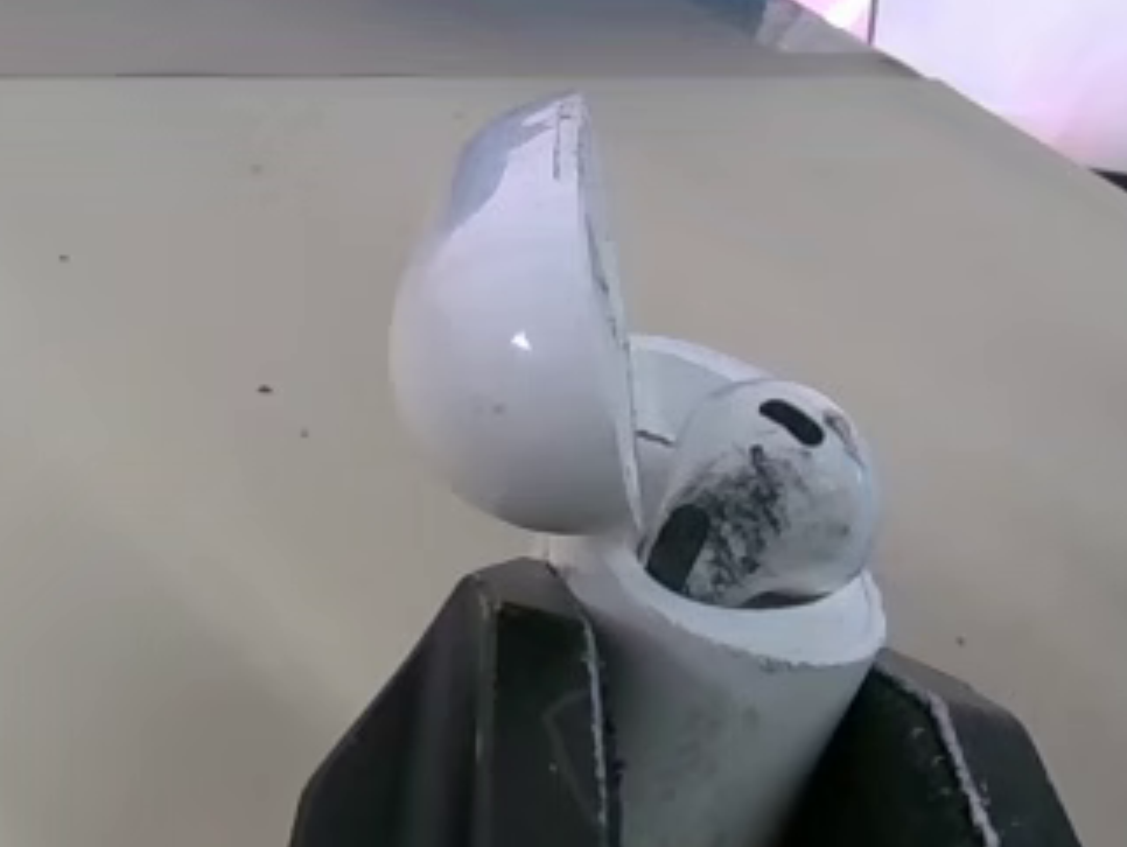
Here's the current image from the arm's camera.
1. need width of the lid located at (512,369)
[inches]
0.5 in
2. need width of the earbud located at (768,502)
[inches]
0.5 in
3. How long would a straight line from the earbud located at (768,502) to the lid located at (512,369) be? [inches]
0.6 in
